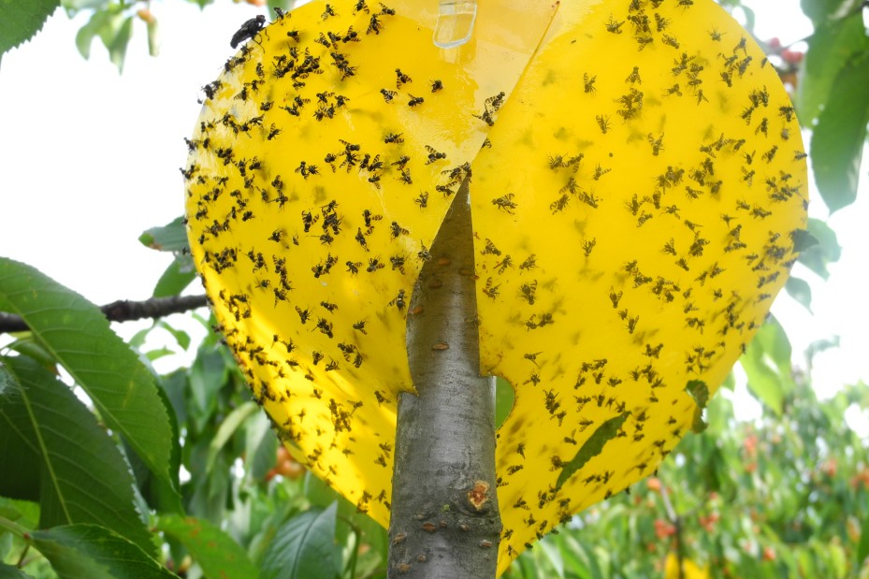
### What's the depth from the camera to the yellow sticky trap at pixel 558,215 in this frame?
approx. 13.4 in

